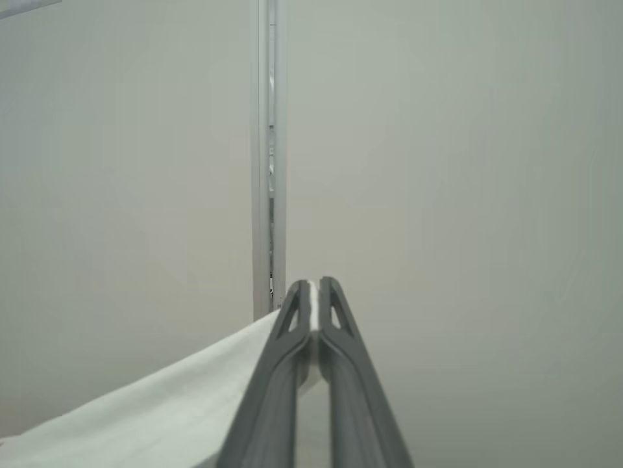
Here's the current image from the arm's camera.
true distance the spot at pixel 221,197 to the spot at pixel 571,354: 77 cm
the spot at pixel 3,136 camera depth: 86 cm
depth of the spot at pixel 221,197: 74 cm
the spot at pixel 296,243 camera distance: 71 cm
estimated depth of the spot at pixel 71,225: 83 cm
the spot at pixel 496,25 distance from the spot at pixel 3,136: 121 cm
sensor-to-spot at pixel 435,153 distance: 63 cm
